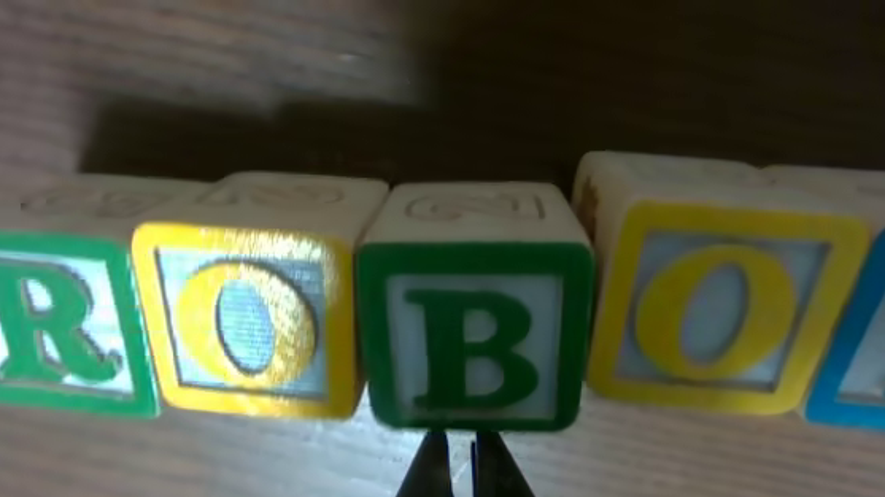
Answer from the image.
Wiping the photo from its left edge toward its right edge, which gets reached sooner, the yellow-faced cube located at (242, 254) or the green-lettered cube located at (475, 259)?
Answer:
the yellow-faced cube
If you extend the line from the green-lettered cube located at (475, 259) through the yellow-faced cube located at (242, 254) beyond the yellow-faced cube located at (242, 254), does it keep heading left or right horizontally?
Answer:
left
